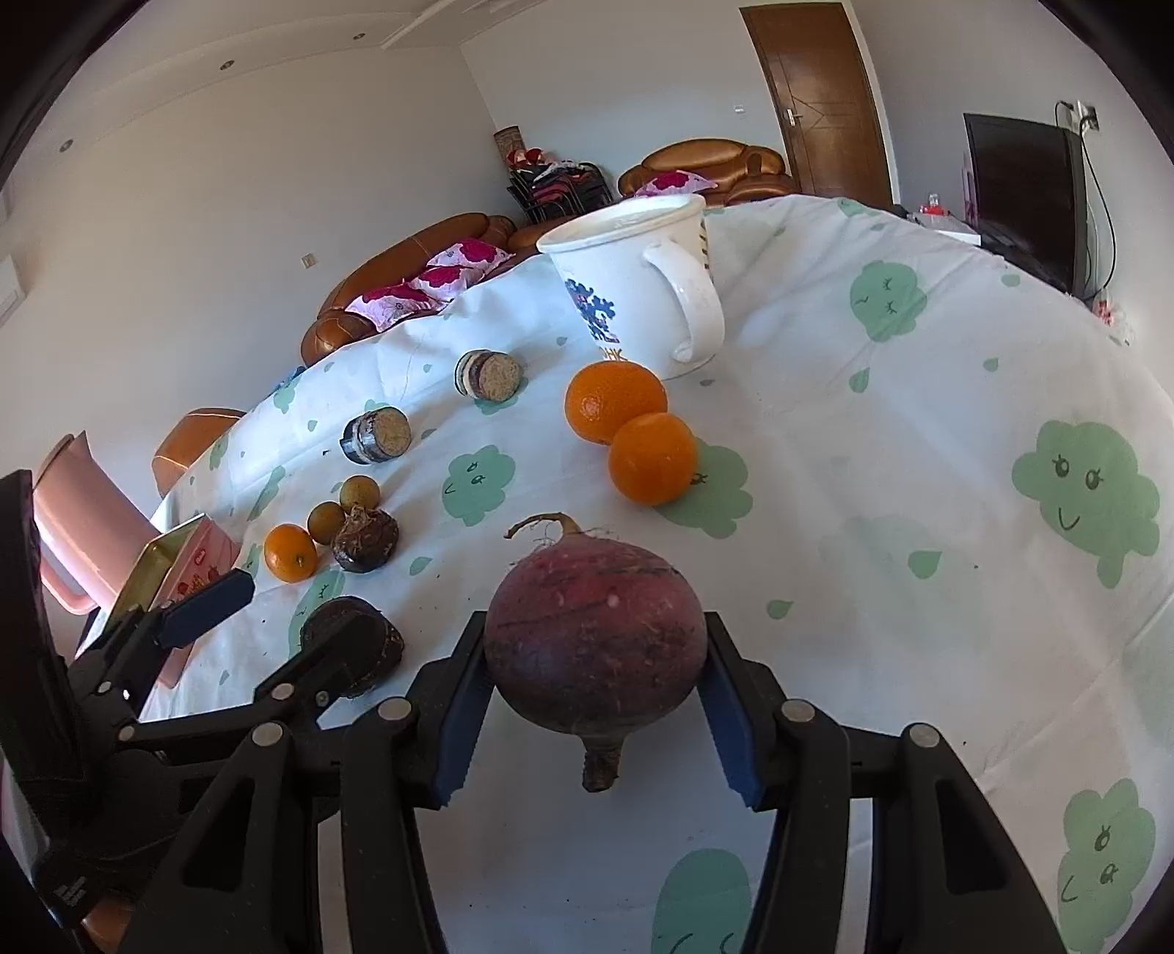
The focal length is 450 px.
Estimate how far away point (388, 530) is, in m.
0.223
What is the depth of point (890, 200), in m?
2.575
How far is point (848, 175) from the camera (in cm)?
260.5
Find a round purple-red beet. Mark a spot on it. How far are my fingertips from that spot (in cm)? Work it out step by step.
Where the fingertips would meet: at (596, 629), depth ~ 12.9 cm
Round purple-red beet: at (594, 646), depth ~ 8.5 cm
Forward = object depth - fingertip depth = 8.5 - 12.9 = -4.4 cm
Right of the fingertips ~ -0.1 cm
Down from the fingertips ~ -0.9 cm
Distance = sqrt(forward**2 + right**2 + down**2) = sqrt((-4.4)**2 + (-0.1)**2 + (-0.9)**2) = 4.5 cm
